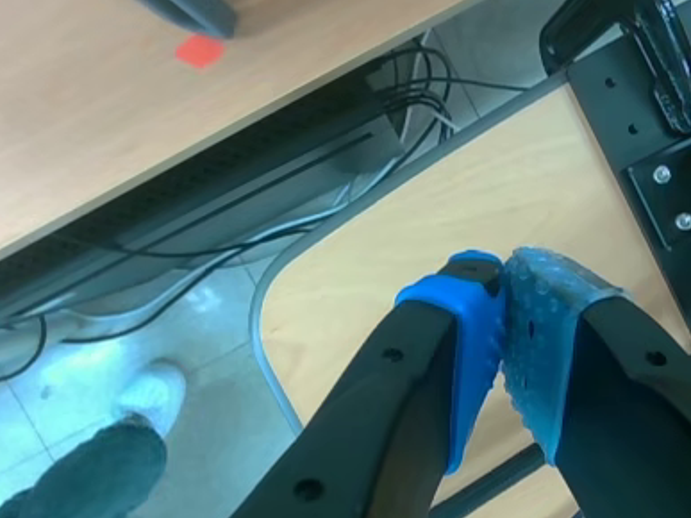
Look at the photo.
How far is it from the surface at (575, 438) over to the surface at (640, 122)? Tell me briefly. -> Close to 0.33 meters.
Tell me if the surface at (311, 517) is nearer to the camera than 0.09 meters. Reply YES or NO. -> YES
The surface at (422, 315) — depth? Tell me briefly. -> Maybe 0.11 meters.
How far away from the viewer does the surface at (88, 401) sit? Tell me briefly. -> 1.18 meters.
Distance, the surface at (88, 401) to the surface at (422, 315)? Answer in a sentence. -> They're about 1.18 meters apart.
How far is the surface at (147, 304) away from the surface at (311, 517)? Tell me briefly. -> Estimated: 1.13 meters.
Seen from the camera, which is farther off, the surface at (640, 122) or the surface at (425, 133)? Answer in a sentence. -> The surface at (425, 133) is farther.
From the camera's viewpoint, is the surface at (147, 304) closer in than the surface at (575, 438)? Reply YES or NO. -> NO
